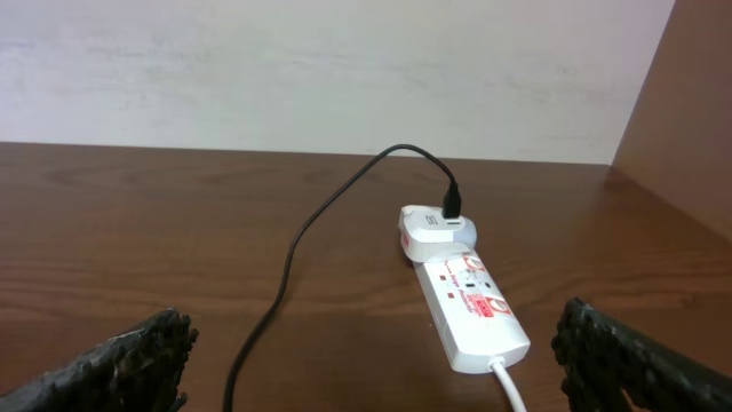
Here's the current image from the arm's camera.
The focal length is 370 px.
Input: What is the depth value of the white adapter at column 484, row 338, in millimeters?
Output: That's 282 mm.
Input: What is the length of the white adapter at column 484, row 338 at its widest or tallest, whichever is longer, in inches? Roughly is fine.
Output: Probably 6 in.
